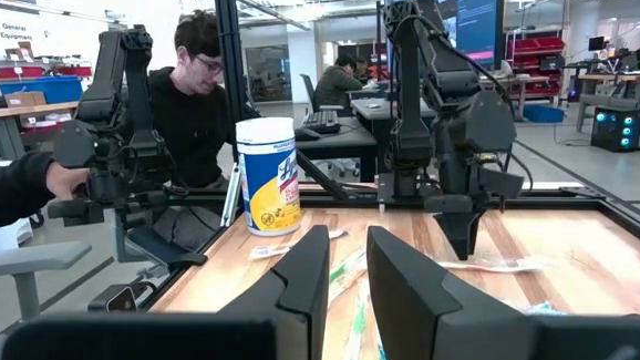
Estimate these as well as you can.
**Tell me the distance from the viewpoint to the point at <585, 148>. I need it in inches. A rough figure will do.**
The point at <585, 148> sits about 169in away.

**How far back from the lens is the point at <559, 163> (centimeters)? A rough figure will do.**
I'd say 382cm.

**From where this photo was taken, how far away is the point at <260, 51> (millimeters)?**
That's 5304mm.

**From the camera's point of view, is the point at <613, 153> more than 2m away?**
Yes.

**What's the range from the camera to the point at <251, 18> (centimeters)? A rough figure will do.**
521cm from the camera.

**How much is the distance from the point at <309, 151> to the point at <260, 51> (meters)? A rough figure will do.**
They're about 4.59m apart.

